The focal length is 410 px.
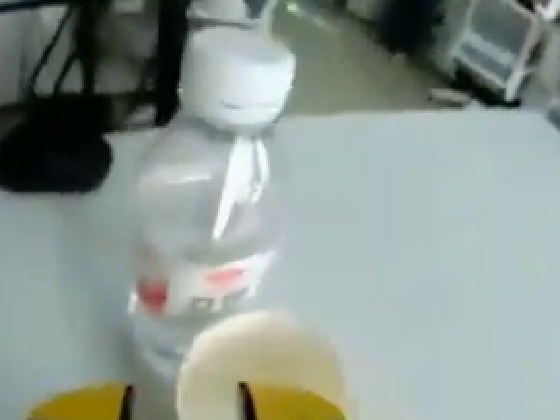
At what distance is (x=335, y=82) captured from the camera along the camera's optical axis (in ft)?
8.118

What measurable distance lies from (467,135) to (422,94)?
2.395 meters

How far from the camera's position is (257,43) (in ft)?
0.370

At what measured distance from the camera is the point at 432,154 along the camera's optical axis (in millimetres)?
473

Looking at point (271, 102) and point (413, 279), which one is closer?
point (271, 102)

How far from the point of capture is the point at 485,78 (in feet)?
7.290

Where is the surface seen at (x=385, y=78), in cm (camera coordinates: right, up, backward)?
(78.1, 89.6, -275.2)

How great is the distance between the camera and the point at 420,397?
0.238 meters

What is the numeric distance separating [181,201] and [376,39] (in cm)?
370.8

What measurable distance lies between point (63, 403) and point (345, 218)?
0.937 feet

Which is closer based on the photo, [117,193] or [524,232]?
[117,193]

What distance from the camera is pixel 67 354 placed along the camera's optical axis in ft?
0.639

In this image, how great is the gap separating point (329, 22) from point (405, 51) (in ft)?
2.444

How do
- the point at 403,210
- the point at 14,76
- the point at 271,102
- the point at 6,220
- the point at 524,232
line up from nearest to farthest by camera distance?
the point at 271,102
the point at 6,220
the point at 403,210
the point at 524,232
the point at 14,76

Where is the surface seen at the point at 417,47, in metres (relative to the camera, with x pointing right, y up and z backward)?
(1.192, 1.287, -3.100)

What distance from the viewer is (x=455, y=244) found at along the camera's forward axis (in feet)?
1.182

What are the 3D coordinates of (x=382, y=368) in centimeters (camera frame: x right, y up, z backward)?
(7.0, -10.0, -24.8)

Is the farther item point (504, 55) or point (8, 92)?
point (504, 55)

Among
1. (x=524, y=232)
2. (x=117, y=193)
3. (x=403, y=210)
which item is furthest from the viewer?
(x=524, y=232)

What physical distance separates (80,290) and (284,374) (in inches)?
5.64

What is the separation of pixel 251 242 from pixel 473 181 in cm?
40.3

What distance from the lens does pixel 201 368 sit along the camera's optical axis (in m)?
0.139

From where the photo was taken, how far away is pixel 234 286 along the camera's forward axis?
151 mm
